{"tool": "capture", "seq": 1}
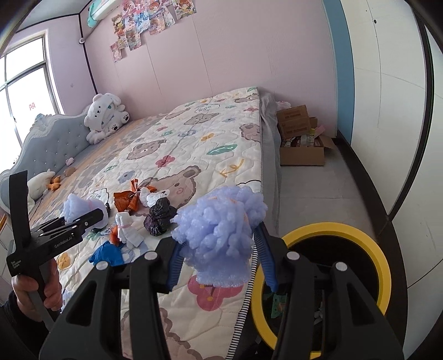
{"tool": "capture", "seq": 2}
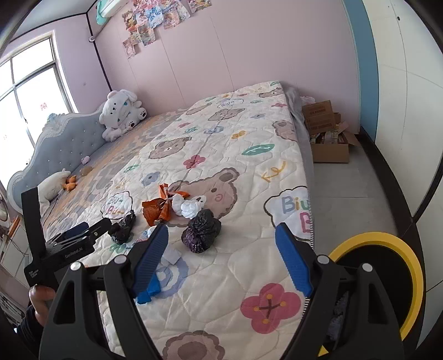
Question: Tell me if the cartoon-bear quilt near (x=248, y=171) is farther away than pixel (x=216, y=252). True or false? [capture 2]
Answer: true

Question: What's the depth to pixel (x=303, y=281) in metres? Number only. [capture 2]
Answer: 0.07

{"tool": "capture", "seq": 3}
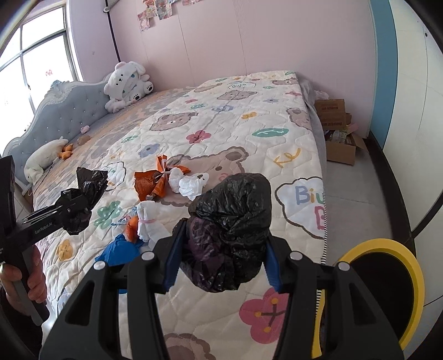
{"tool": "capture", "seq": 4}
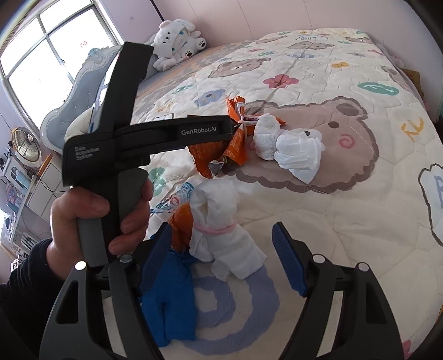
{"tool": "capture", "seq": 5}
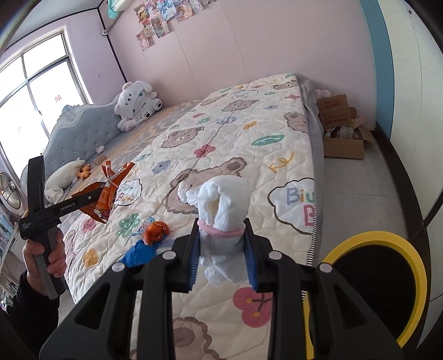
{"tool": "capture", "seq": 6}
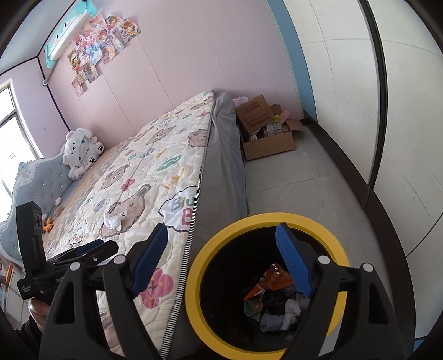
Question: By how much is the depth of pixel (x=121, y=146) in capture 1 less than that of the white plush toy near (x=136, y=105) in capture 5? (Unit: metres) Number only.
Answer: 0.65

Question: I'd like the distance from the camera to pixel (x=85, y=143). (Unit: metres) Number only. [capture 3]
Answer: 1.03

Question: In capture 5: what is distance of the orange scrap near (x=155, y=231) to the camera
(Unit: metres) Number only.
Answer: 0.34

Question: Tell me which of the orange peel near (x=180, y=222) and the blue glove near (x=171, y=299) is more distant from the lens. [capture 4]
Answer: orange peel

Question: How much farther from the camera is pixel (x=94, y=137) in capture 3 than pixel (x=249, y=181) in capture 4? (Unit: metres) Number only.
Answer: 0.87

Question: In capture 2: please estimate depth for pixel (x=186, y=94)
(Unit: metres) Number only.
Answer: 1.67

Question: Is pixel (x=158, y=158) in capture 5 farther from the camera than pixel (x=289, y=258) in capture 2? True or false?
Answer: true

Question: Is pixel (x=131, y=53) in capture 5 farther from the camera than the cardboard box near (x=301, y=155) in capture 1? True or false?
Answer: true

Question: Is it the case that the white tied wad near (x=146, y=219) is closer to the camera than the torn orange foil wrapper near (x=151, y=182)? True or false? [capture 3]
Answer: true

